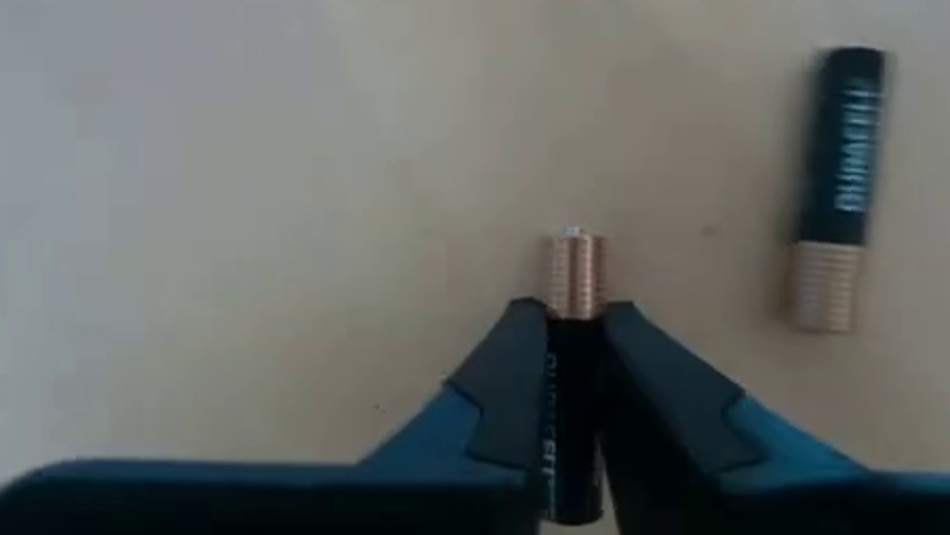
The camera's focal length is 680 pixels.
(1) Depth reading at the Duracell battery near column 847, row 102? No need to be exact.
Solution: Roughly 4 inches from the viewpoint.
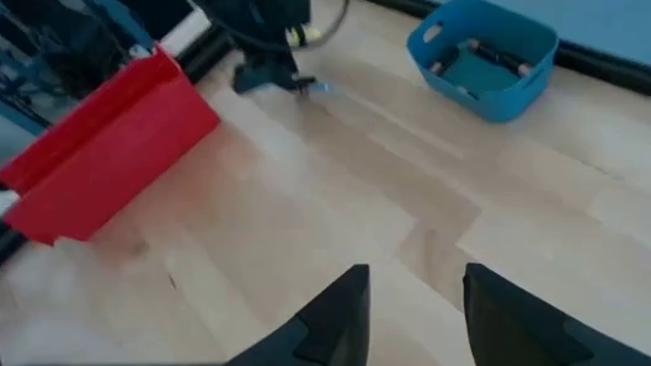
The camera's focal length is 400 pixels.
(2) Depth reading at the red bin near column 105, row 152? No need to be exact.
Solution: Roughly 20 inches from the viewpoint.
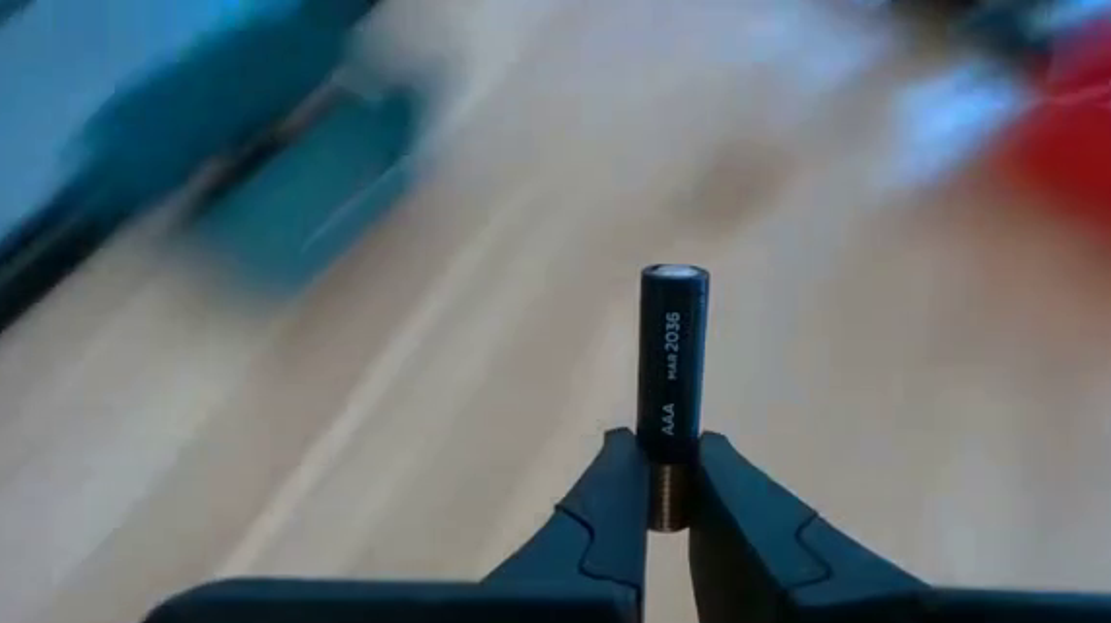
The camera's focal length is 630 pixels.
(3) Depth reading at the black Duracell battery near column 673, row 284? No need to be exact.
Solution: Roughly 4 inches from the viewpoint.
